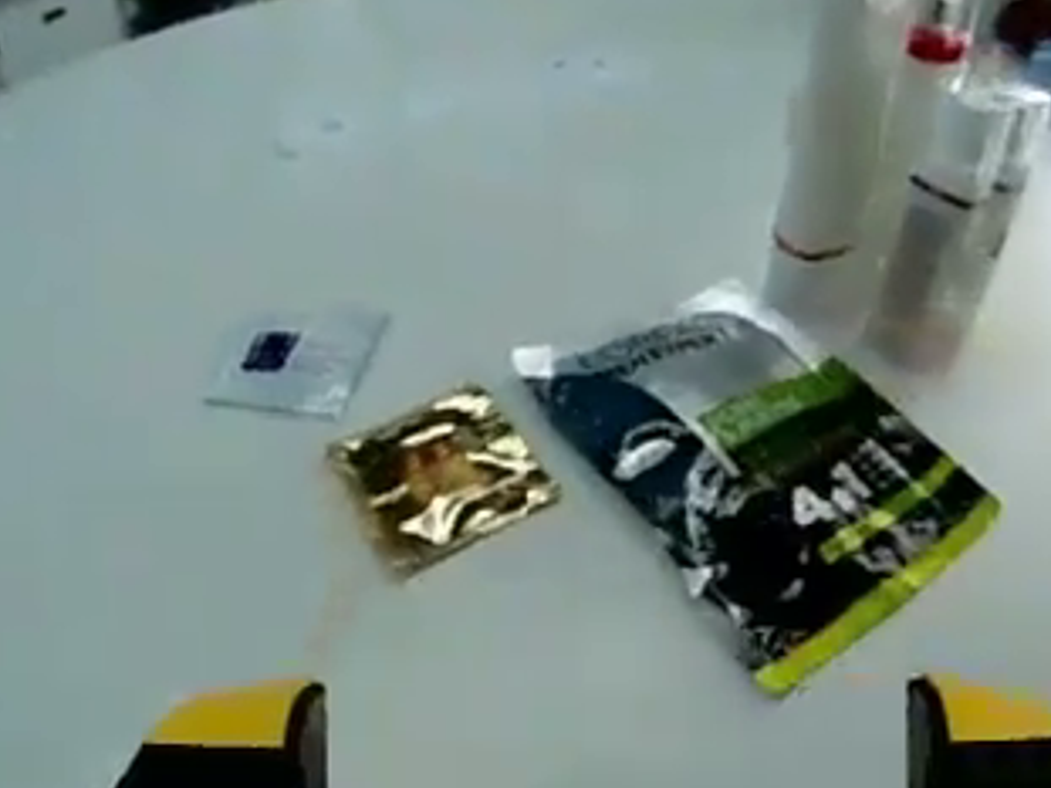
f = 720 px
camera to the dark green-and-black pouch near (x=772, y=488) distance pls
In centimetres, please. 23.5 cm
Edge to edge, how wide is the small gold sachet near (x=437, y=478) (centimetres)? 6.2 cm
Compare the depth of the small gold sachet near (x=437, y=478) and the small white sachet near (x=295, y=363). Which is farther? The small white sachet
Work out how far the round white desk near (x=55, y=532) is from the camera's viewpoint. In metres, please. 0.206 m
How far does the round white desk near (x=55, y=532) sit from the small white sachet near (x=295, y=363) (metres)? 0.123 m
